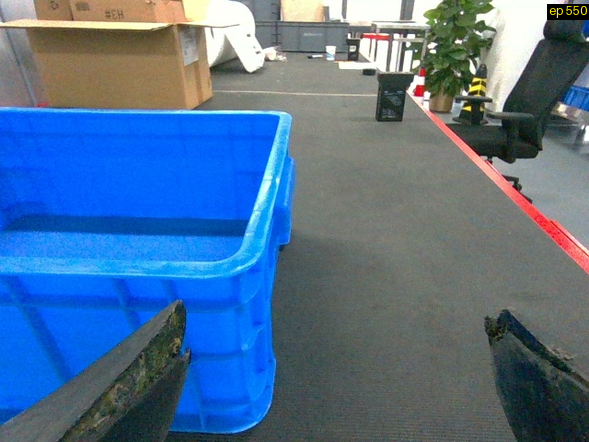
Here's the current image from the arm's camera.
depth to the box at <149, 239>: 50.5 centimeters
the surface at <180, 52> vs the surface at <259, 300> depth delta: 83.1 centimeters
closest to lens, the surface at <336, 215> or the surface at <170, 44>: the surface at <336, 215>
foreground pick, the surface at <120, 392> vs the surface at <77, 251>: the surface at <120, 392>
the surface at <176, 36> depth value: 104.3 centimeters
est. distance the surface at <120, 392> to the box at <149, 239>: 46.9 centimeters
